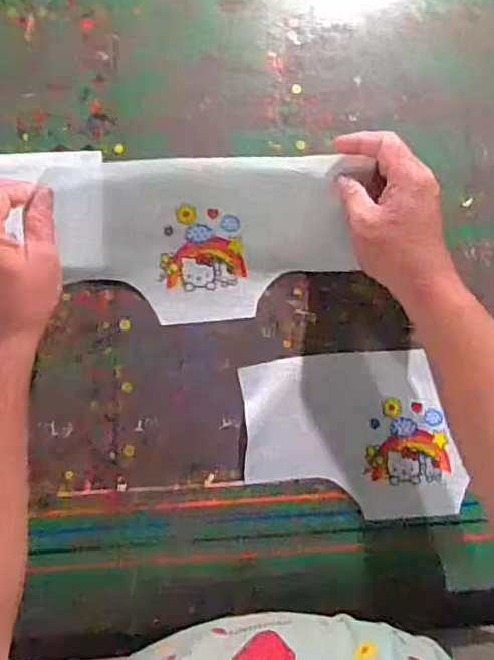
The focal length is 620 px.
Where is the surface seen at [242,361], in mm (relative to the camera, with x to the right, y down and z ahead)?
(-4, 29, 573)

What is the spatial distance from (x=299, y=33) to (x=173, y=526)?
0.489 m

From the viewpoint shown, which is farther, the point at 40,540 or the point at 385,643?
the point at 40,540

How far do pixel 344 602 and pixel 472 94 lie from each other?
50.7cm

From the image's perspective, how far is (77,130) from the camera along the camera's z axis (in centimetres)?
59.8

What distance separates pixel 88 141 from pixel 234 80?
0.155 m

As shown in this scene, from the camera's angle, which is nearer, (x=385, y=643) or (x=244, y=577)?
(x=385, y=643)

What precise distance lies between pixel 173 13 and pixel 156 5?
0.063ft

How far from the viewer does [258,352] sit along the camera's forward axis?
22.69 inches

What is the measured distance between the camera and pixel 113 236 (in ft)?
1.881

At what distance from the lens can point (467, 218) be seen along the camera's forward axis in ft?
2.024

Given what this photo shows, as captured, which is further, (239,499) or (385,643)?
(239,499)

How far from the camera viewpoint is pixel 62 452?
0.545 metres

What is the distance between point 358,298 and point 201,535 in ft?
0.861

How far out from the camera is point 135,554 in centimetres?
54.0

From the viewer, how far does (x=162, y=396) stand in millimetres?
563

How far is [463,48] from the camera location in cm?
64.4

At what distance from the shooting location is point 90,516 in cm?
54.0

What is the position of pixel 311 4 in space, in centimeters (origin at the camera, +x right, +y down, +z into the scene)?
(6.5, -32.6, 62.7)

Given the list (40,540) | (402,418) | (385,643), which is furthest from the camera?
(402,418)

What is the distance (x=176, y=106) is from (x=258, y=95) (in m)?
0.082

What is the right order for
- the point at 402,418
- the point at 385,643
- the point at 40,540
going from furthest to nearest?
the point at 402,418
the point at 40,540
the point at 385,643

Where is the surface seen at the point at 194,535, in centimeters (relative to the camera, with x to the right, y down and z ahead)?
(-4.7, 18.4, 55.1)
